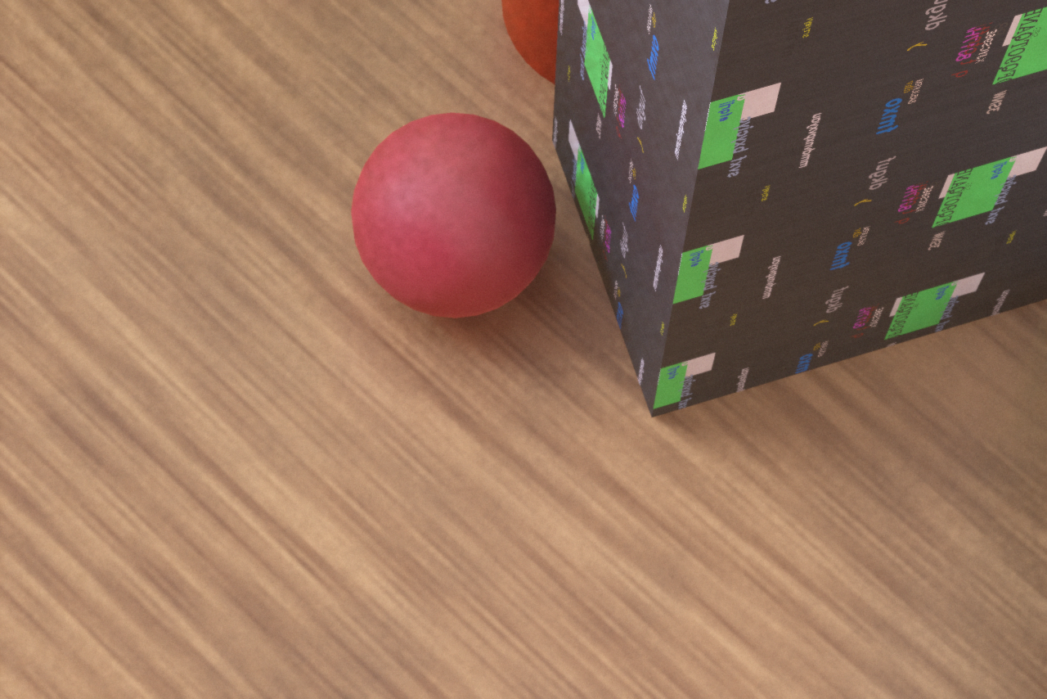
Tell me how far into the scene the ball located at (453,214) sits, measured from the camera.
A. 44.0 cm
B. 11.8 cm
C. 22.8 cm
A. 44.0 cm
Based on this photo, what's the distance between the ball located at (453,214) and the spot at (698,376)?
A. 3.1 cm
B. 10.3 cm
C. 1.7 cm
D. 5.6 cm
D. 5.6 cm
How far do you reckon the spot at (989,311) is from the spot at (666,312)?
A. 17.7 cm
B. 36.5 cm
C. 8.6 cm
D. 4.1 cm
C. 8.6 cm
